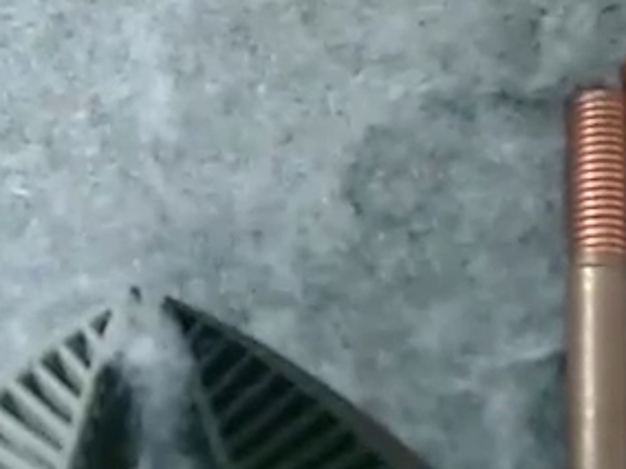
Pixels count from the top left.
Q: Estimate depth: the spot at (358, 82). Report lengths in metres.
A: 0.162 m.
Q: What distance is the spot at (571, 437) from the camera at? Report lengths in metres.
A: 0.147 m.
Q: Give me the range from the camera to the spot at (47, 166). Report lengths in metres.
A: 0.158 m.
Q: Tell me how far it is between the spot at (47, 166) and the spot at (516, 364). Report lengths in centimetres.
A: 8.0 cm.
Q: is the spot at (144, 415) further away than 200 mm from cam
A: No.
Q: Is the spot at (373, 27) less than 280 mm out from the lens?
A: Yes.
